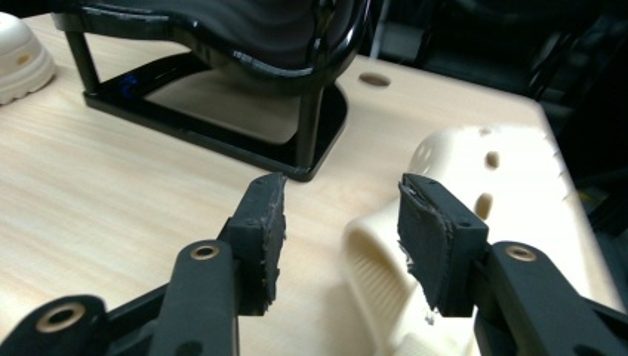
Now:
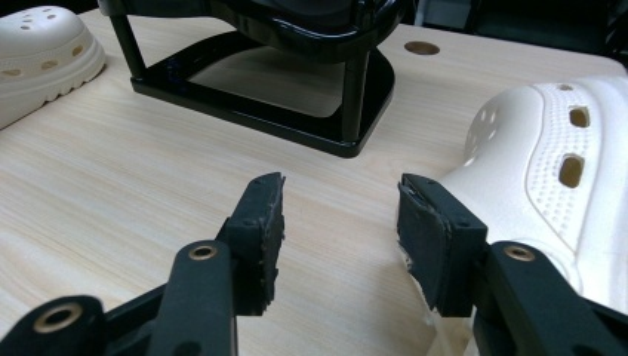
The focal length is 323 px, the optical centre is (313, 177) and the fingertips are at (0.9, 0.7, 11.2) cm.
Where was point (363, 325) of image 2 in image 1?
[311, 344]
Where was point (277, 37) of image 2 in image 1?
[238, 68]
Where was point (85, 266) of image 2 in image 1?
[23, 291]
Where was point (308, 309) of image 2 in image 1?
[259, 329]
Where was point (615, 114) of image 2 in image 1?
[521, 159]
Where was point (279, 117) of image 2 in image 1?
[237, 141]
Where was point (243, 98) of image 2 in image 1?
[201, 120]
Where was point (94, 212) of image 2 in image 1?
[35, 233]
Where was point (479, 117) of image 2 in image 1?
[418, 152]
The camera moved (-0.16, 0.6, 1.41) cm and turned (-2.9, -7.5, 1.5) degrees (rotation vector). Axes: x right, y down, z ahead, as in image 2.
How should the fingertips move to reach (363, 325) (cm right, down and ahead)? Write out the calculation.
In image 1: (311, 344)
Lens distortion: small
Without the rotation = (311, 344) rotated by (2.9, 7.5, -1.5) degrees = (357, 325)
Shift in x = 357 - 363 = -6 px, too small to triangulate
Depth: about 17.9 cm
Right of the camera = (x - centre x) * depth / focal length = (363 - 313) * 17.9 / 323 = 2.8 cm
Down from the camera = (y - centre y) * depth / focal length = (325 - 177) * 17.9 / 323 = 8.2 cm
Offset = (right, down, depth) - fingertips = (2.8, 8.2, 17.9) - (0.9, 0.7, 11.2) = (1.9, 7.5, 6.7) cm
Is that point where the fingertips would close? no
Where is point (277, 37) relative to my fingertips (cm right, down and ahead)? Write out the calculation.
In image 1: (238, 68)
Lens distortion: small, but the parallax is too slight for a reliable depth
Depth: about 22.1 cm
Right of the camera = (x - centre x) * depth / focal length = (277 - 313) * 22.1 / 323 = -2.5 cm
Down from the camera = (y - centre y) * depth / focal length = (37 - 177) * 22.1 / 323 = -9.6 cm
Offset = (right, down, depth) - fingertips = (-2.5, -9.6, 22.1) - (0.9, 0.7, 11.2) = (-3.4, -10.3, 10.9) cm
Is that point where the fingertips would close? no
